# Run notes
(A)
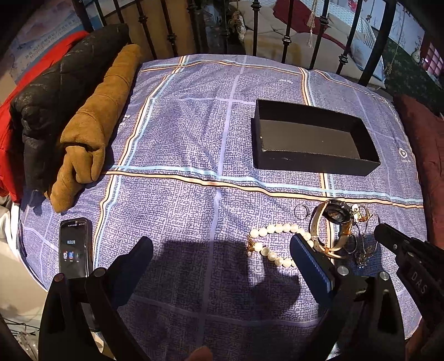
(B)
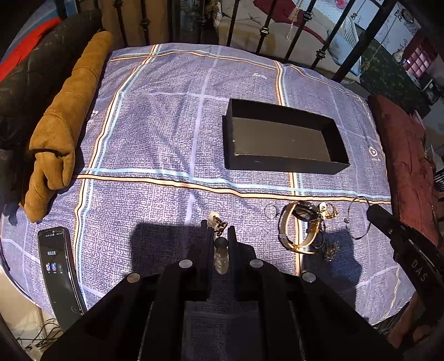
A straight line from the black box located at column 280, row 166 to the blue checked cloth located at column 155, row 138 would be 175 mm long.
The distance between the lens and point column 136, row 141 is 217 mm.
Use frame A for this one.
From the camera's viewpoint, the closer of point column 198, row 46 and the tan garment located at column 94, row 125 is the tan garment located at column 94, row 125.
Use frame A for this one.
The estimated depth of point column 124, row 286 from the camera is 67 mm.
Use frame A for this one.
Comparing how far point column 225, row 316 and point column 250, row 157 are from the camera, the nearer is point column 225, row 316.
